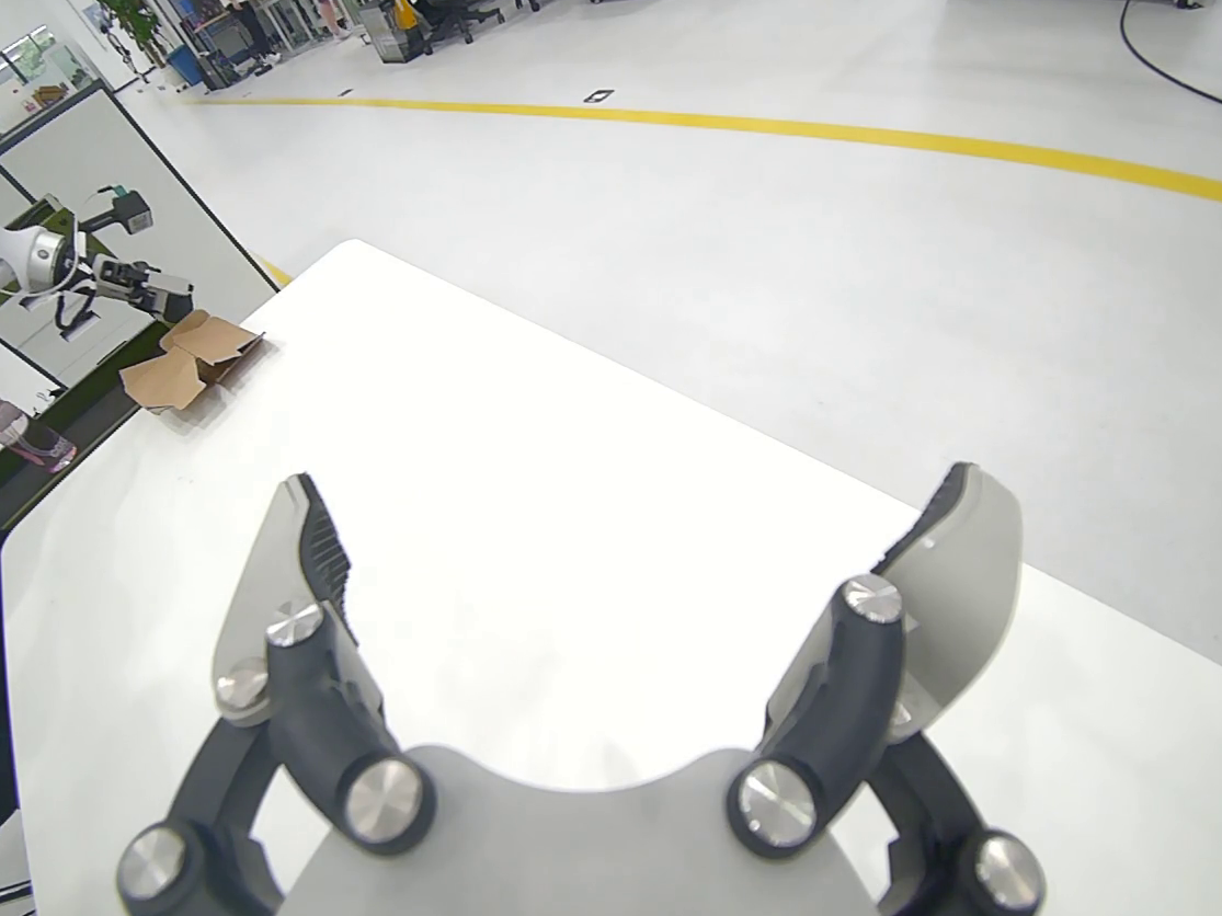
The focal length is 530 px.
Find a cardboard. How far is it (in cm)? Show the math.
Location: (201, 348)
Endpoints: (138, 402), (232, 323)
Apparent span = √((232 - 138)² + (402 - 323)²) = 123 px
Actual span ≈ 13.7 cm
Distance = focal length × actual span / apparent span = 530 × 13.7 / 123 = 59.0 cm
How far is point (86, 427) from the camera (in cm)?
96.2
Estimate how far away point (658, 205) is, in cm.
163.2
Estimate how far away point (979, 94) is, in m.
1.62
